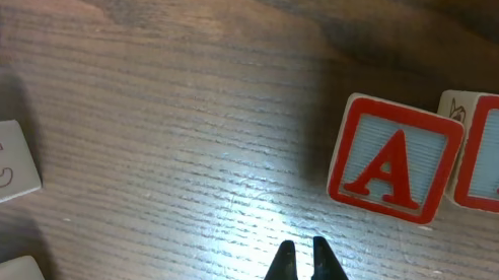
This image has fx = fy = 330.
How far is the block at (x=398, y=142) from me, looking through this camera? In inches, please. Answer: It's about 3.3 in away.
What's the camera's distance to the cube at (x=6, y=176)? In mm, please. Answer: It's roughly 124 mm from the lens.
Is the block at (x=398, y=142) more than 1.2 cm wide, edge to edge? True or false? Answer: true
